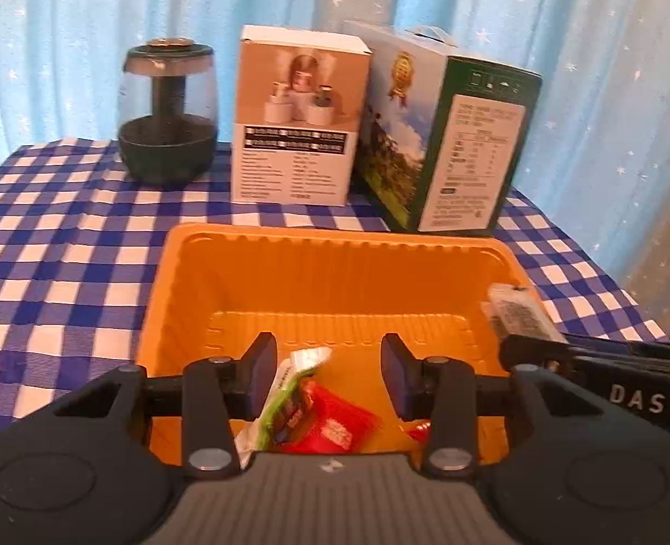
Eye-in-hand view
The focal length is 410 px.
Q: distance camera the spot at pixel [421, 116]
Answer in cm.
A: approximately 36.3 centimeters
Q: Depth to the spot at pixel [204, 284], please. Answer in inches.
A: approximately 11.5 inches
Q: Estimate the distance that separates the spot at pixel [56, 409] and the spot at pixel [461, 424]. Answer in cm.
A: approximately 8.2 centimeters
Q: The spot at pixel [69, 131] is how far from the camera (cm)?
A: approximately 70.6 centimeters
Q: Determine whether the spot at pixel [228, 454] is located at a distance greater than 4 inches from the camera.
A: nope
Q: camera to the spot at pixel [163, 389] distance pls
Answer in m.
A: approximately 0.092 meters
